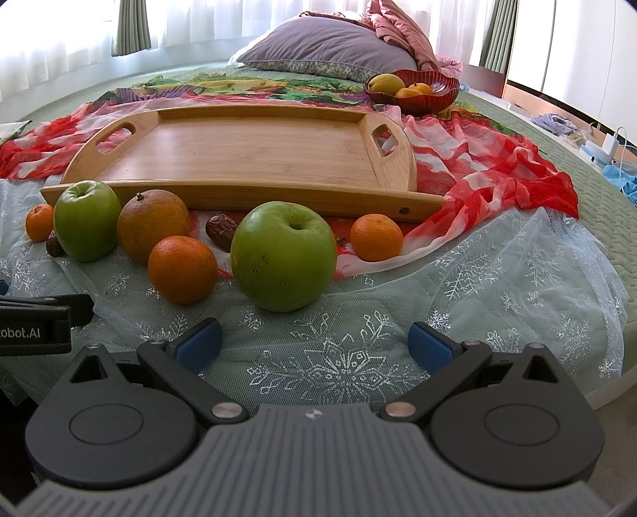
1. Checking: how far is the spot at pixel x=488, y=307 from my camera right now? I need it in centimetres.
around 15.7cm
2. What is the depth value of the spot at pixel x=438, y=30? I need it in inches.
around 48.4in
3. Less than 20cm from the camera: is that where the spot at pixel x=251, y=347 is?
yes
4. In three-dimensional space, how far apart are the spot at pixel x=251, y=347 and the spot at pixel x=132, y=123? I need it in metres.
around 0.365m
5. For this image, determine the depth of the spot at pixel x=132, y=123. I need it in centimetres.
around 32.2cm
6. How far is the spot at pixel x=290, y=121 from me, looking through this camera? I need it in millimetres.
around 379mm
